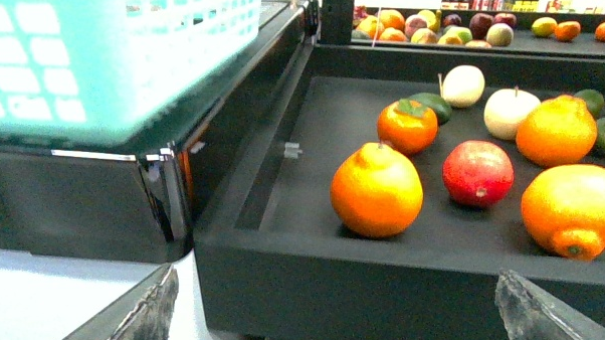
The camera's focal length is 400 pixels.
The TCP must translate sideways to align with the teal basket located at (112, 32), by 9.4 centimeters left.
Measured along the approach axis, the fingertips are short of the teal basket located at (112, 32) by 11.5 centimeters.
